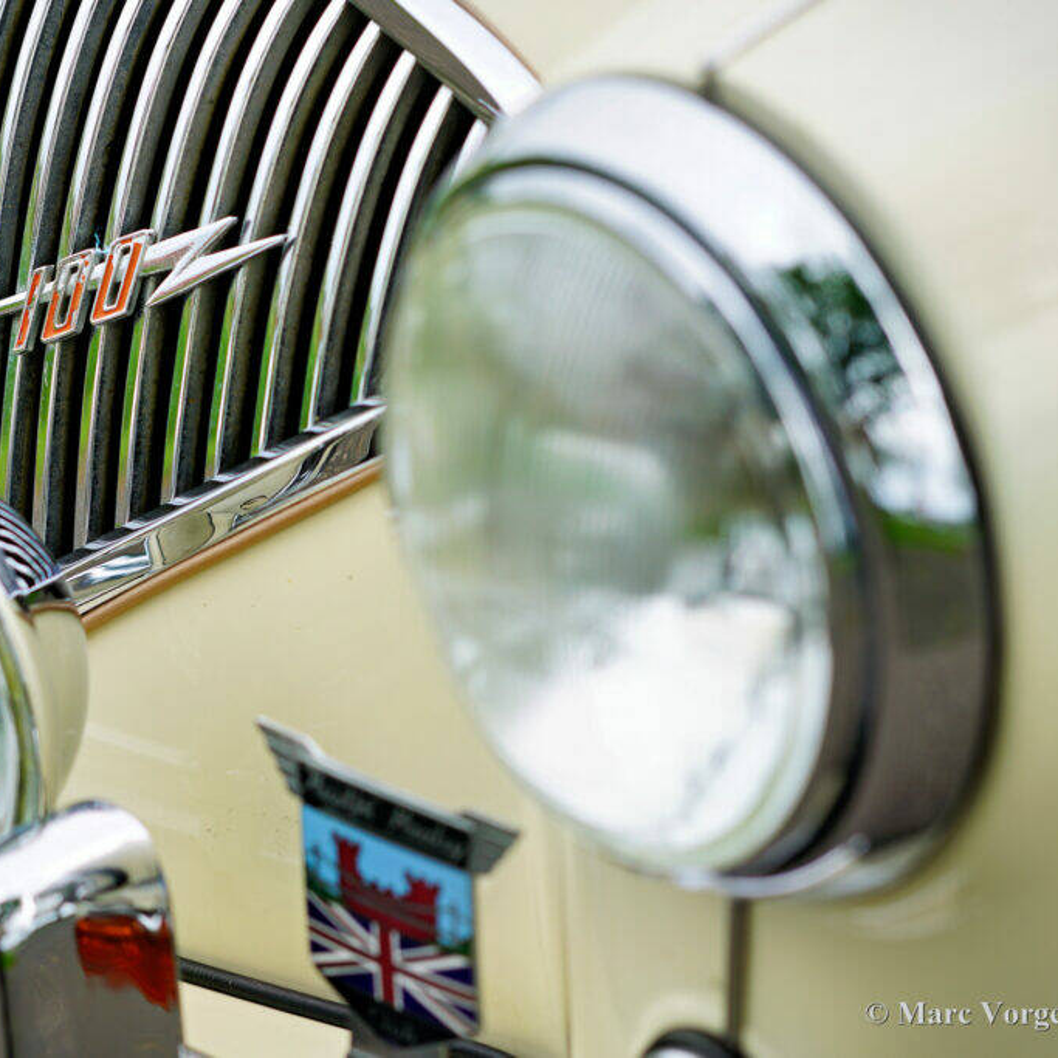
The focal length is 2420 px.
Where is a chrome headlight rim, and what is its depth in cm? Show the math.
Position in the image: (871, 603)
Endpoints: (660, 82), (945, 826)
Size in the image = sqrt((945 - 660)**2 + (826 - 82)**2) = 797 px
Actual size ~ 17.8 cm
Distance from the camera = focal length * actual size / size in the image = 2420 * 17.8 / 797 = 54.0 cm
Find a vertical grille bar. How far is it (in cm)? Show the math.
Position in the image: (313, 230)
Endpoints: (257, 446), (366, 28)
Size in the image = sqrt((366 - 257)**2 + (446 - 28)**2) = 432 px
Actual size ~ 14.3 cm
Distance from the camera = focal length * actual size / size in the image = 2420 * 14.3 / 432 = 80.1 cm
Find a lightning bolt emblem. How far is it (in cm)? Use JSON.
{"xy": [115, 282], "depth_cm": 83.8}
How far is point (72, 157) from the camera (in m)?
0.85
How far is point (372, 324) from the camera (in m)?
0.79
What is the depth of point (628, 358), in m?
0.55
